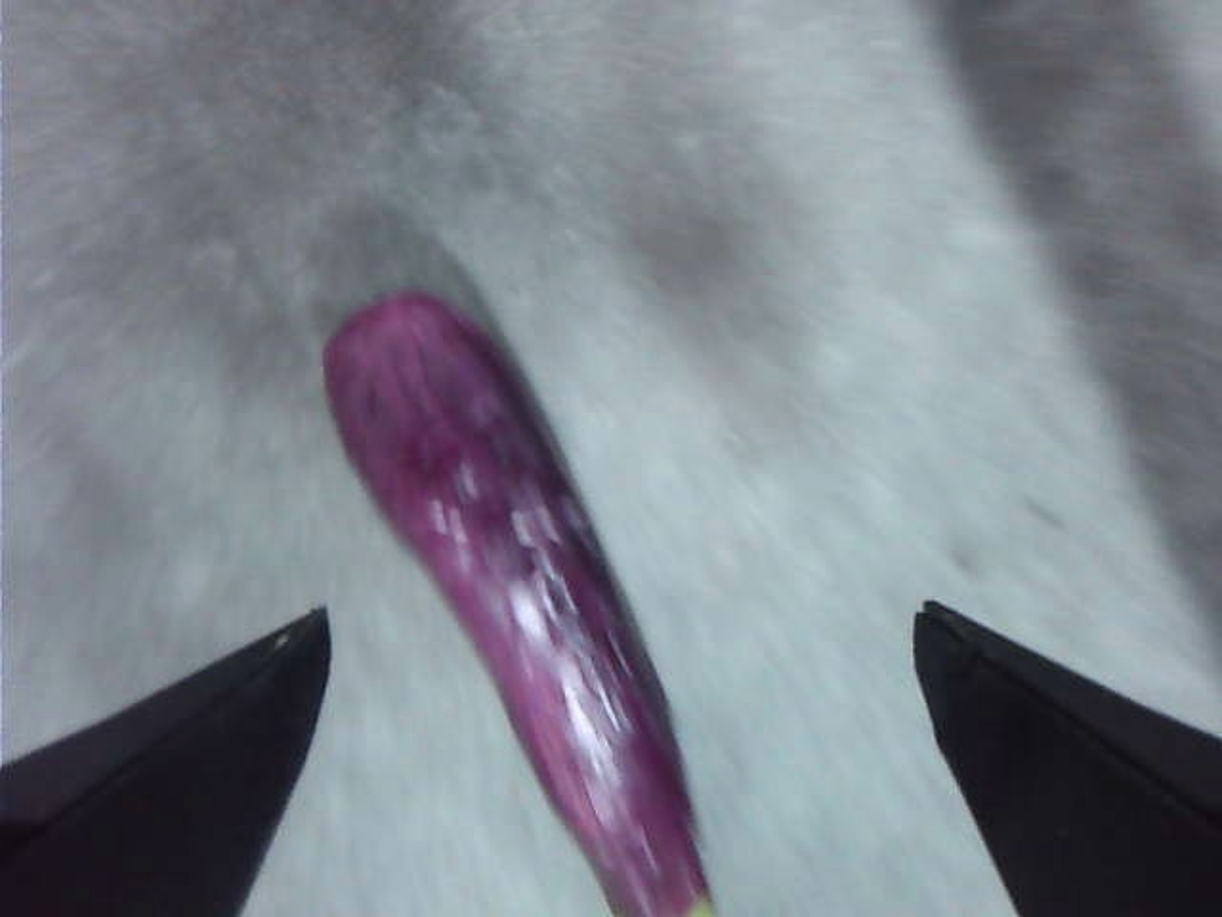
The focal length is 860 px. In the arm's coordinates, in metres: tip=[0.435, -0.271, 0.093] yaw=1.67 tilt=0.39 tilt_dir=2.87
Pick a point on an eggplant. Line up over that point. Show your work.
Eggplant: at (505, 593)
Going straight down, the gripper lands at: (590, 588)
Error right in the picture ≈ -0.018 m
Error up in the picture ≈ 0.001 m
Picture right, in the arm's axes = (cos(yaw), sin(yaw)) = (cos(1.67), sin(1.67)) = (-0.099, 0.995)
Picture up, in the arm's axes = (-sin(yaw), cos(yaw)) = (-0.995, -0.099)
Move = error right * picture right + error up * picture up = -0.018 * (-0.099, 0.995) + 0.001 * (-0.995, -0.099) = (0.001, -0.018) m
Target = tip + move = (0.435, -0.271) + (0.001, -0.018) = (0.436, -0.289) m
Distance to move = sqrt(0.001^2 + (-0.018)^2) = 0.018 m
Already lined up (within 0.02 m)? 0.018 < 0.02, so yes
